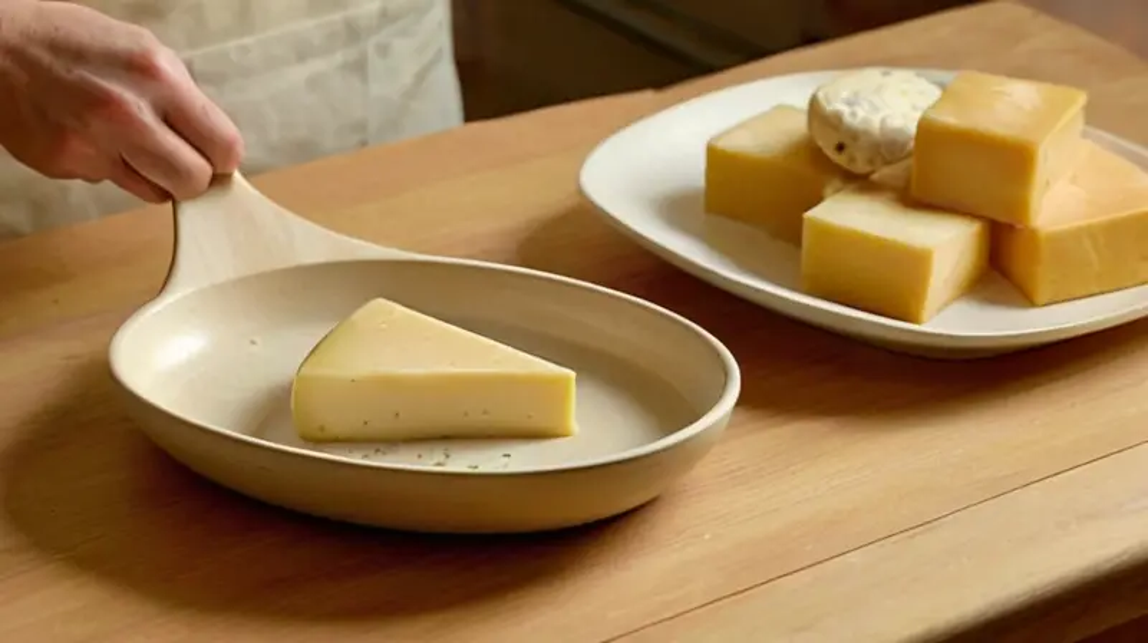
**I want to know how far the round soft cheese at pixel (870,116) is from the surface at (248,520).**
~0.301 metres

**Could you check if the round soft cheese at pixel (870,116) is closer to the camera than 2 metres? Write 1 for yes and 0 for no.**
1

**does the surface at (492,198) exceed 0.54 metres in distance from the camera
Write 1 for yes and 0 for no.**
1

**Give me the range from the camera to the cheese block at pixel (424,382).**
~0.810 metres

